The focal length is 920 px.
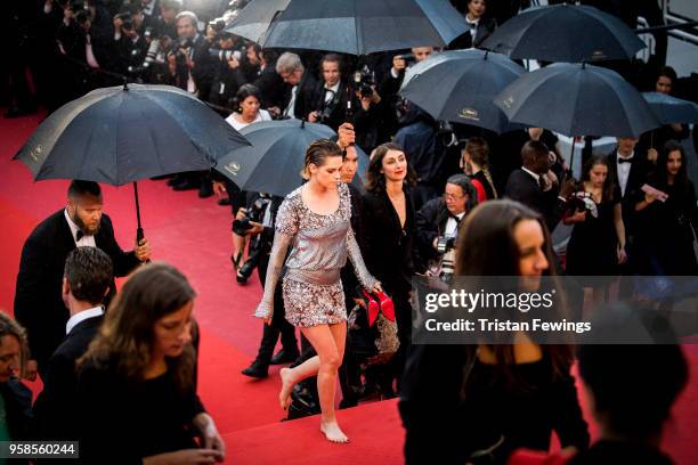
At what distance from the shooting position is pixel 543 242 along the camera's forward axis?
314 cm

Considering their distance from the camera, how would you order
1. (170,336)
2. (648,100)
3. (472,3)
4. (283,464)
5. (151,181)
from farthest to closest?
(151,181)
(472,3)
(648,100)
(283,464)
(170,336)

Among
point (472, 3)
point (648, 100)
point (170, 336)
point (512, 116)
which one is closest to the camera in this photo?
point (170, 336)

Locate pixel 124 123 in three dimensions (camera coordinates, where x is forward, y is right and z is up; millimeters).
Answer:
(4992, -1216, 591)

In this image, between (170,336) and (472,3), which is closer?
(170,336)

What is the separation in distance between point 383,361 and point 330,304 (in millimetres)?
960

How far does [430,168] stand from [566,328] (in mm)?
5246

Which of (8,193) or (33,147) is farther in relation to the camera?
(8,193)

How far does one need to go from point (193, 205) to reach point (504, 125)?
461 centimetres

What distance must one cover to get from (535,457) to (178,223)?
815 centimetres

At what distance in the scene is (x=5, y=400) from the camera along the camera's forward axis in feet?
13.0

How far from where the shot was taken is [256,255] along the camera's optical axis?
723 centimetres

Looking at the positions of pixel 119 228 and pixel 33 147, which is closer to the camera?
pixel 33 147

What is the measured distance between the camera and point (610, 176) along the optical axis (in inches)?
288

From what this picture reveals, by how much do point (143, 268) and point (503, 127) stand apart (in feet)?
16.0

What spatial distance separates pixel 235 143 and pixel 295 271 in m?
0.85

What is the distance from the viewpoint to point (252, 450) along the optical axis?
5.07 meters

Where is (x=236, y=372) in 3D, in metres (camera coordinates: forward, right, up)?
(7.06, -0.86, -1.07)

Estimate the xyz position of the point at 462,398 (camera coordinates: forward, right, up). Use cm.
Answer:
(292, 36, -53)

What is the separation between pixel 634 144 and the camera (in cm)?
815

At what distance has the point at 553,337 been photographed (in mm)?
3186

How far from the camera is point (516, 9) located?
34.8ft

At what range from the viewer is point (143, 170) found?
190 inches
